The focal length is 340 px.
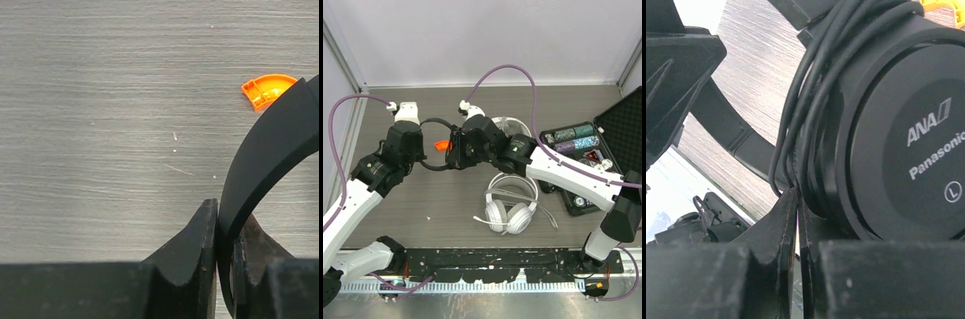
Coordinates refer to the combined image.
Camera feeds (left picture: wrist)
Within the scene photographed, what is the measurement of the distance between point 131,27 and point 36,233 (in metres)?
0.272

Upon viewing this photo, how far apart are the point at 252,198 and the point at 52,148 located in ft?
1.243

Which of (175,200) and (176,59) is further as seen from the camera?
(176,59)

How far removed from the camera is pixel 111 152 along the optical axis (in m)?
0.422

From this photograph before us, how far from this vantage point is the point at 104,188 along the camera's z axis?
0.417 metres

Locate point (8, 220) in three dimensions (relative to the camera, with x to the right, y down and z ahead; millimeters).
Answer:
(-170, 71, 436)

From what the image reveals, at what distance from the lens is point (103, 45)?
0.450 m

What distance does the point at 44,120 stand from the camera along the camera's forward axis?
449mm

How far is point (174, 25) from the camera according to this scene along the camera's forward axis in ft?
1.426

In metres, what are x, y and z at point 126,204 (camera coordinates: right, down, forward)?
(-0.036, 0.052, 0.407)

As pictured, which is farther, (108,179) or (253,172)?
(108,179)

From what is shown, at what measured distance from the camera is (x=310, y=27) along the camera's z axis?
395mm

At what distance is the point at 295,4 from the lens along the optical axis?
404mm

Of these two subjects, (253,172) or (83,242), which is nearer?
(253,172)

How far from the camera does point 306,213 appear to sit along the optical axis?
358mm

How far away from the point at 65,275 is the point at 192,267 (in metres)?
0.049

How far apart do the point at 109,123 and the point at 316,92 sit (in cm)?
35.8

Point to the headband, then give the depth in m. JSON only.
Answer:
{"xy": [274, 148], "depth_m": 0.088}
